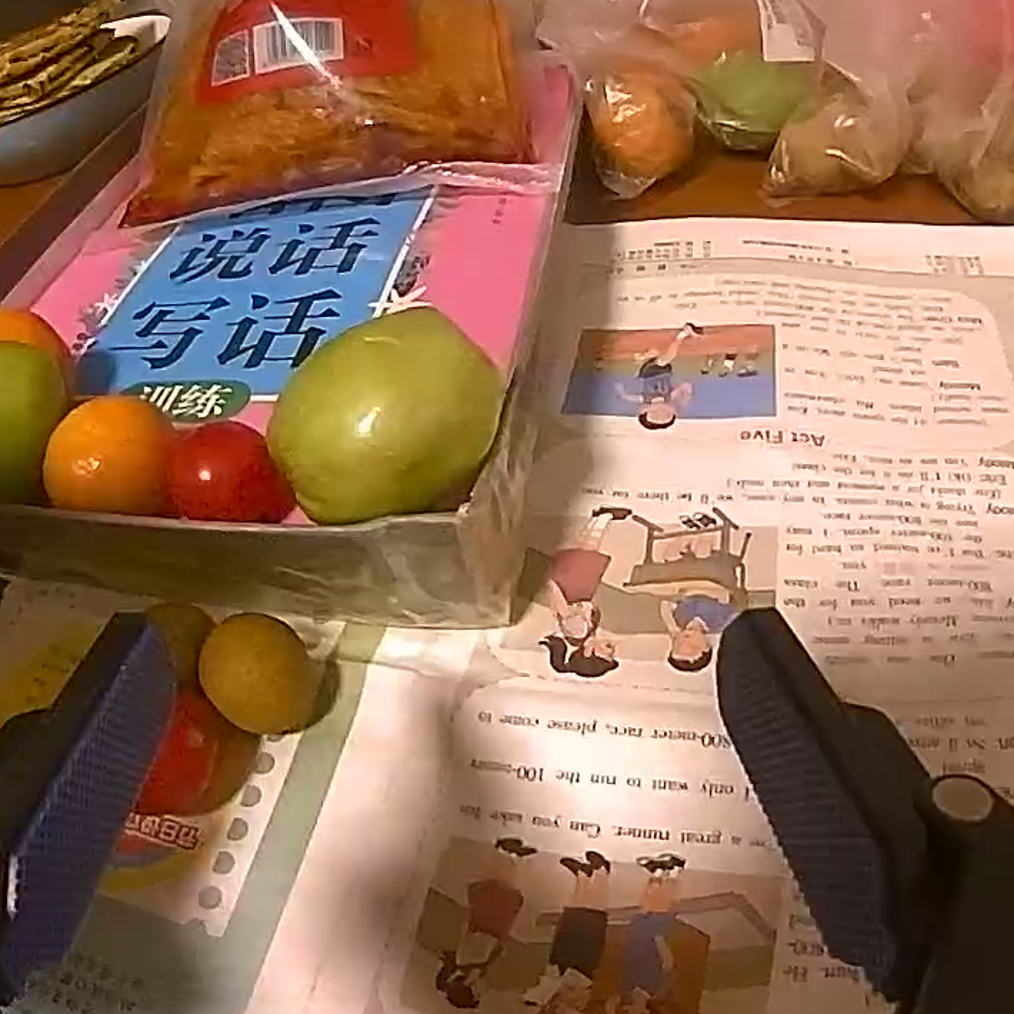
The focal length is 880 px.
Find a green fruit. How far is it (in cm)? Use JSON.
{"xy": [386, 417], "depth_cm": 16.4}
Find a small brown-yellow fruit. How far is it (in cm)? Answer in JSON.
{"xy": [259, 676], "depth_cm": 17.7}
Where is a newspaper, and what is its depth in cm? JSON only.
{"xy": [489, 966], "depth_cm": 13.8}
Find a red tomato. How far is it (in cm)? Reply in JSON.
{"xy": [219, 470], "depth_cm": 20.9}
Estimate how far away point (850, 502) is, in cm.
20.2
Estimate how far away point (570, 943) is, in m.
0.139
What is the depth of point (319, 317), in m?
0.290
